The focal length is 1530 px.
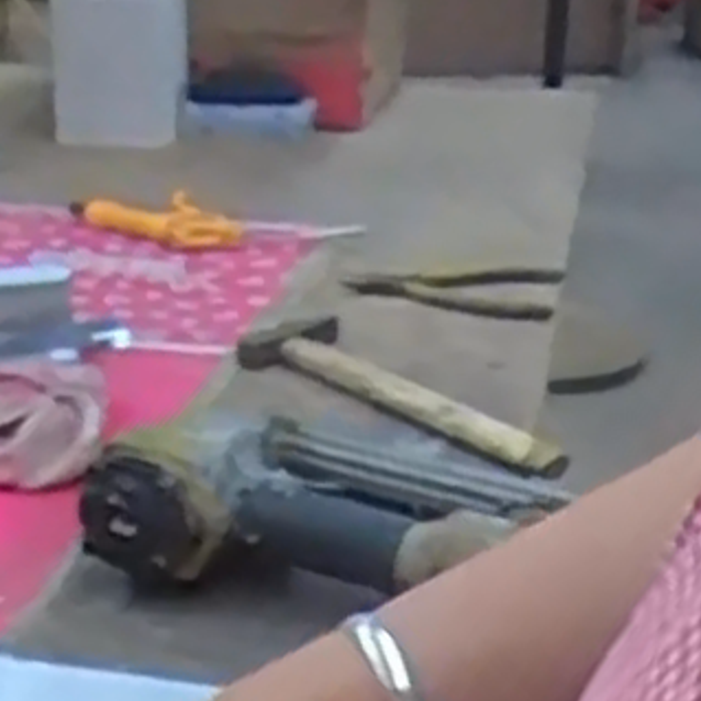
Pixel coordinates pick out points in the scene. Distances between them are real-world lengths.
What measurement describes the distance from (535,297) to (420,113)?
592 mm

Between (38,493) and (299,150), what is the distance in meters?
0.853

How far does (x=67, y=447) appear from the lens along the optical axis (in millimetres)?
803

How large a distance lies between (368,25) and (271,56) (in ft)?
0.349

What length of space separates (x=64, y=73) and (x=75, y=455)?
0.777 meters

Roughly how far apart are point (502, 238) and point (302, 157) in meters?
0.408

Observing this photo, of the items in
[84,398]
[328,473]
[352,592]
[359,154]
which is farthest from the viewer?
[359,154]

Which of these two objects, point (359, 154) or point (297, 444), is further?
point (359, 154)

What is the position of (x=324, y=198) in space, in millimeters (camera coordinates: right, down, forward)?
(-26, -148, 1506)

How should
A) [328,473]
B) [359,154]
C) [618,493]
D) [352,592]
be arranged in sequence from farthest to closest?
[359,154] → [328,473] → [352,592] → [618,493]

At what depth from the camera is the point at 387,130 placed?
160.3 cm

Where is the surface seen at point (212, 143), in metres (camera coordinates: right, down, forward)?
(-0.140, -0.209, 1.557)

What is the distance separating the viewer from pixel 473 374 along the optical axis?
0.945m

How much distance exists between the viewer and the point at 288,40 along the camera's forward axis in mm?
1515

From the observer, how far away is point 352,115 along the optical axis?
1570 mm

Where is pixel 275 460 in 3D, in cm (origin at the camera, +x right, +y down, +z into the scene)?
(-3.6, 5.3, 73.7)

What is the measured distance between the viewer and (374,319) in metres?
1.053

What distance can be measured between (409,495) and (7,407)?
24.0 centimetres

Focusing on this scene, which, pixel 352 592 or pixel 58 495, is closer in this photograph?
pixel 352 592

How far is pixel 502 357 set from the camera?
966 mm

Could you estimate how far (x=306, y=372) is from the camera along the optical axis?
3.115 ft

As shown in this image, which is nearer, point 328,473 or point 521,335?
point 328,473

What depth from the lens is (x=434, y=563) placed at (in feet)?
2.138
